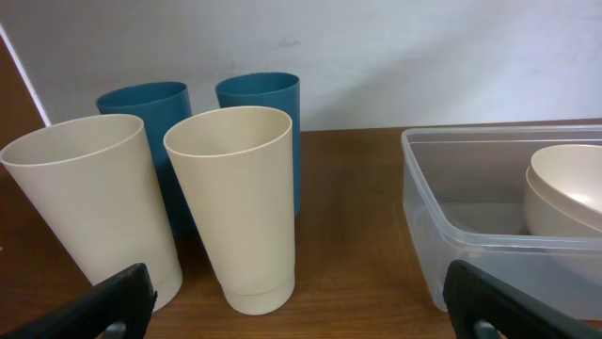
(1) With 600 mm more along my pointing direction, would I still be short of the blue cup at (260, 84)?
Solution: no
(2) With 400 mm more along my pointing direction, would I still be short of the container at (467, 163)?
Solution: no
(3) With 300 mm more along my pointing direction, would I still be short of the bowl at (565, 173)?
Solution: no
(4) Does the blue cup at (260, 84) lie left or right of the jaws?
Solution: left
(5) In image terms, is the container at (467, 163) left of the end effector?
Solution: no
(6) Relative to where the hand is now, is the bowl at (565, 173) left or right?
Solution: right
(7) Gripper-frame vertical error to the blue cup at (260, 84)? Roughly is fine.
Solution: up 7 mm
